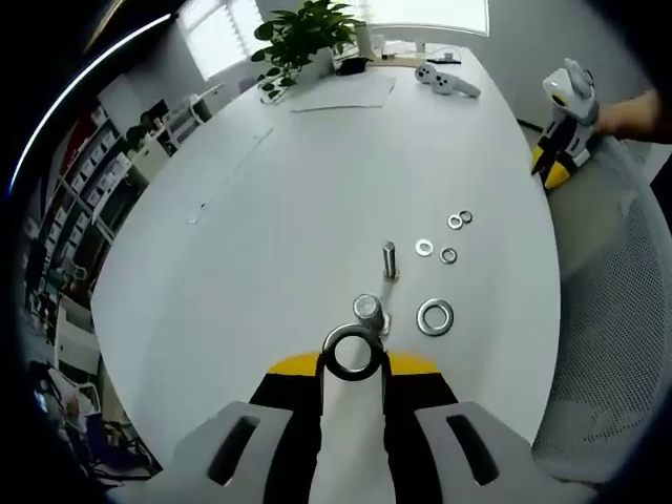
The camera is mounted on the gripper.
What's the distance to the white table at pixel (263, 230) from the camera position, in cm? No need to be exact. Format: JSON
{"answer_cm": 30}
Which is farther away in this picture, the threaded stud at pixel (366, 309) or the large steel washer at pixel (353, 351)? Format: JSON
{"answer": "large steel washer"}
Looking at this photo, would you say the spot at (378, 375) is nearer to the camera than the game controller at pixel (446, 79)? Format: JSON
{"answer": true}
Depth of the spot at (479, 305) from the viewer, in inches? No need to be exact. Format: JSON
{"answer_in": 8}
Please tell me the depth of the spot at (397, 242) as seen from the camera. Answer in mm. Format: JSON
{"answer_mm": 244}
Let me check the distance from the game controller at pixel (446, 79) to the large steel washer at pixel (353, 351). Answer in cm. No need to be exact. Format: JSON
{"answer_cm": 62}
